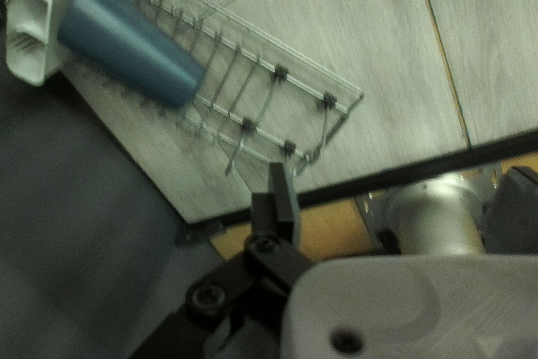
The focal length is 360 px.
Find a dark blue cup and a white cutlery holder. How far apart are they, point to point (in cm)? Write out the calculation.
Dark blue cup: pixel (127, 48), depth ≈ 37.3 cm
White cutlery holder: pixel (28, 45), depth ≈ 37.3 cm
Gap in the image plane ≈ 10.4 cm
Depth gap = 37.3 − 37.3 = 0.0 cm
Total distance = √(gap in the image plane² + depth gap²) = √(10.4² + 0.0²) = 10.4 cm
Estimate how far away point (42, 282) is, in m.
0.442
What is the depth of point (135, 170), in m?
0.620
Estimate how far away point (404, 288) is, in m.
0.075
